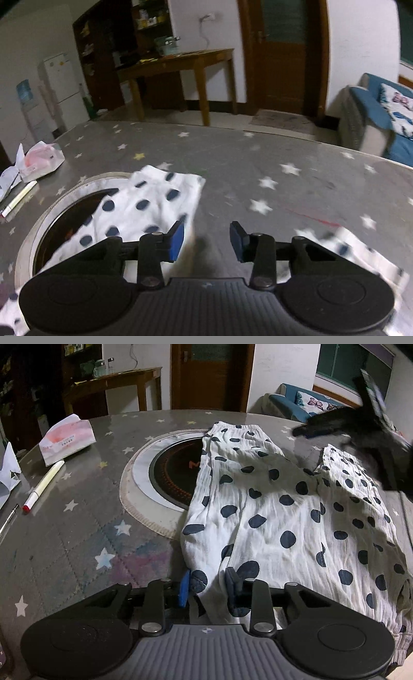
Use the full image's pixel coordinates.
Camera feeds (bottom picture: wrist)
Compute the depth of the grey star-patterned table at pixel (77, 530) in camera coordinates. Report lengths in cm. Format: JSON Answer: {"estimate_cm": 19.1}
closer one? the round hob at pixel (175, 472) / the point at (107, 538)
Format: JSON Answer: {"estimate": "point at (107, 538)"}
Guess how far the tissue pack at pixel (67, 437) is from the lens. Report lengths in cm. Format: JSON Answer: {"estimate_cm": 26.4}
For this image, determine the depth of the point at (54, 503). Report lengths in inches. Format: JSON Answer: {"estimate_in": 8.6}
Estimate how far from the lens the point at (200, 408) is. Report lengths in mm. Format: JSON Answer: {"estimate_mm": 2019}
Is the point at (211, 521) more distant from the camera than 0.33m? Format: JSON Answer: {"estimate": false}
